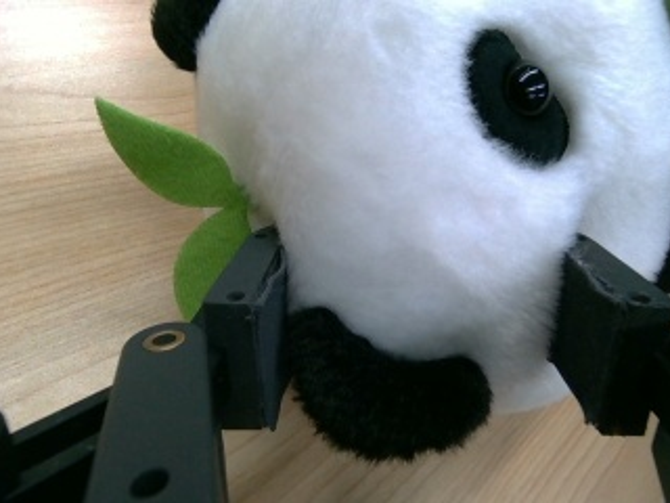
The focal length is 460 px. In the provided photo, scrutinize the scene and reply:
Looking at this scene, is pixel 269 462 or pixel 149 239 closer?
pixel 269 462

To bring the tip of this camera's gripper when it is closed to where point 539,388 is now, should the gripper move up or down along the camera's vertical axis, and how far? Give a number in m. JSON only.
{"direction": "down", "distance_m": 0.027}

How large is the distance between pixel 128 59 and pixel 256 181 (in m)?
0.124

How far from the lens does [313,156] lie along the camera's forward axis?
9.3cm

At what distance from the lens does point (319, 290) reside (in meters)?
0.086

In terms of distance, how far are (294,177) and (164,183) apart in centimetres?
2.9

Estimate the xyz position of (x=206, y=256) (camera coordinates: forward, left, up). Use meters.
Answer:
(0.105, 0.029, -0.001)

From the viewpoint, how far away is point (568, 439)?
0.499 ft

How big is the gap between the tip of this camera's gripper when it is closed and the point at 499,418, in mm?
75

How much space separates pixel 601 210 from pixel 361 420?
6.5 centimetres

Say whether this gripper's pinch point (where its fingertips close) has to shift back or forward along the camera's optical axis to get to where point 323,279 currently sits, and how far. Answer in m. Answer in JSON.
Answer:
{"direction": "back", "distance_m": 0.025}

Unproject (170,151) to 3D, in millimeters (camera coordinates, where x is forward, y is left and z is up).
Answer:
(97, 34, 21)

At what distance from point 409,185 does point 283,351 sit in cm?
4.0

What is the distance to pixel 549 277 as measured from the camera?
0.083 m

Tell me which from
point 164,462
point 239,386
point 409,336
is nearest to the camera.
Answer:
point 164,462

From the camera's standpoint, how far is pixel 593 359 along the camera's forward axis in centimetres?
7.2

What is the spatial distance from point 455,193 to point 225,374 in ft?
0.177

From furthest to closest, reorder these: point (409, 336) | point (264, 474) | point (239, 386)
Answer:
point (264, 474) → point (409, 336) → point (239, 386)

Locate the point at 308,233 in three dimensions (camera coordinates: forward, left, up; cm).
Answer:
(8.4, 0.5, 0.3)

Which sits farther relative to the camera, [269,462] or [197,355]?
[269,462]

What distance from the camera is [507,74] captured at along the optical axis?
9.1 cm

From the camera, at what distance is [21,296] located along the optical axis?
123mm

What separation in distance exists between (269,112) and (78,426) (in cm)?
6.7

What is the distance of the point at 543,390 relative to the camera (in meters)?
0.093

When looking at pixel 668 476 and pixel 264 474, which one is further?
pixel 264 474

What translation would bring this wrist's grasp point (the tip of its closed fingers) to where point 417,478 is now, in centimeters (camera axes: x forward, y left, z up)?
(1.9, -0.6, -6.4)

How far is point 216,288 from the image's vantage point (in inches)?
2.96
